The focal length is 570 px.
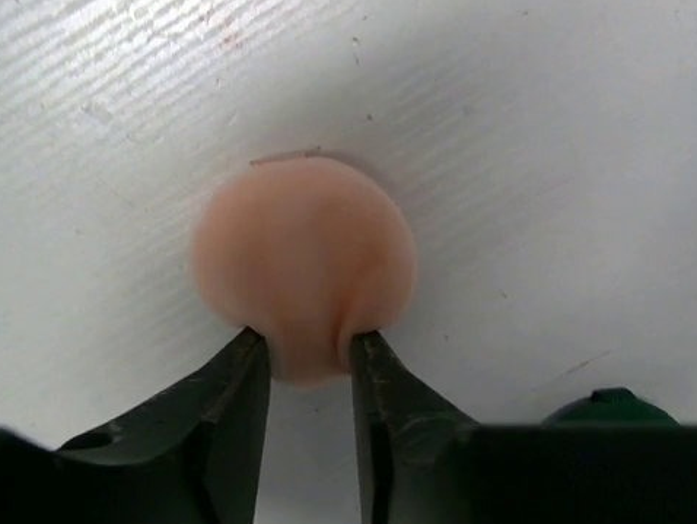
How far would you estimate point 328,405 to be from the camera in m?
0.159

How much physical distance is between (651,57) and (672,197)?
1.45 inches

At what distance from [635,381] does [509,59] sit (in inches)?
3.96

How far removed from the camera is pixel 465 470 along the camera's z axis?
0.038 metres

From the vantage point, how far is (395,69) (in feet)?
0.437

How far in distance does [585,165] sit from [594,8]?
37 millimetres

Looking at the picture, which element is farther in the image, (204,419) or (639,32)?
(639,32)

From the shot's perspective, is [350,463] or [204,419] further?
[350,463]

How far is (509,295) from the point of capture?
0.155m

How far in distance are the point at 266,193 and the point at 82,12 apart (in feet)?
0.179

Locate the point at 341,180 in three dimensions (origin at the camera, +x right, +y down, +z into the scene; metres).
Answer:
(-0.002, -0.019, 0.133)

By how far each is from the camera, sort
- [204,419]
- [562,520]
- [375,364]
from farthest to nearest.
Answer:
[375,364] > [204,419] > [562,520]

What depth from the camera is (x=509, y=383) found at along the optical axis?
164mm

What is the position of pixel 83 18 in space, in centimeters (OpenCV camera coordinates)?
(-5.7, -5.2, 12.1)

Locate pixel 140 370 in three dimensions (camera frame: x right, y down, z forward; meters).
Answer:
(-0.055, 0.028, 0.148)

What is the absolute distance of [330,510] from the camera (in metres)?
0.170

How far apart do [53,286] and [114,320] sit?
0.017 meters

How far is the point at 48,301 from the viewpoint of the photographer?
13.9cm

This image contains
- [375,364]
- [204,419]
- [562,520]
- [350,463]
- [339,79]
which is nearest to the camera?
[562,520]

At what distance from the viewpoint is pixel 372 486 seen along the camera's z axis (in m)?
0.077

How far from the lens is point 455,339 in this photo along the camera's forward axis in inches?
6.19

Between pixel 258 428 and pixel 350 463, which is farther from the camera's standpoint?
pixel 350 463

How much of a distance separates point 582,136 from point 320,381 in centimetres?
9.0
